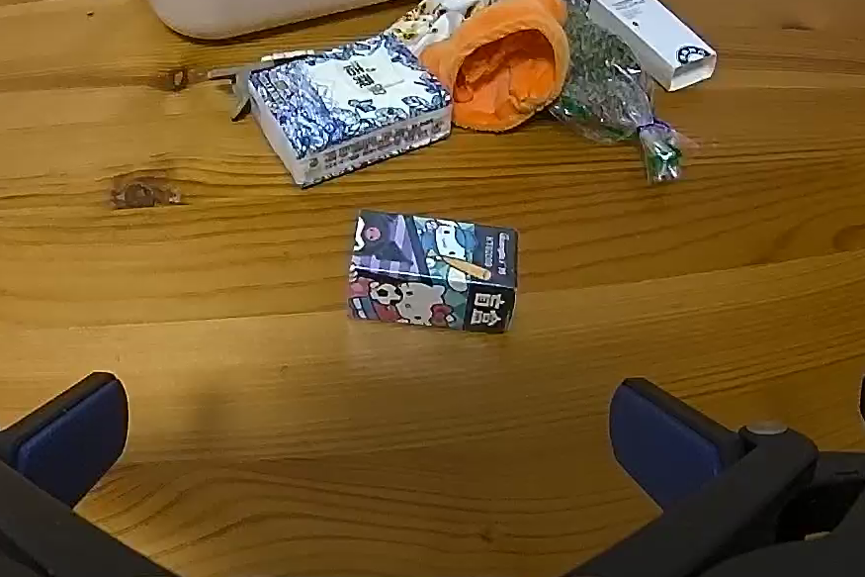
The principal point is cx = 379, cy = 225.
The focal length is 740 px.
**Where would the orange plush carrot be in the camera's coordinate system (x right, y down, z forward)? Give x, y, z in cm.**
(5.1, -5.4, 28.0)

